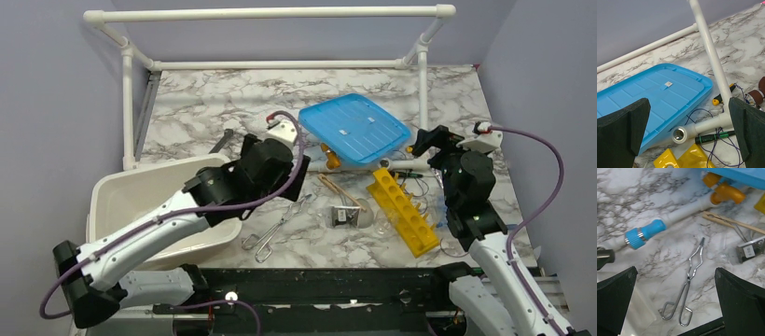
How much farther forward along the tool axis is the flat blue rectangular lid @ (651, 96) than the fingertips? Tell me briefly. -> 0.133 metres from the fingertips.
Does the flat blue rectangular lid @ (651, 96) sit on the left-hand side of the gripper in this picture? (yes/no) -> Yes.
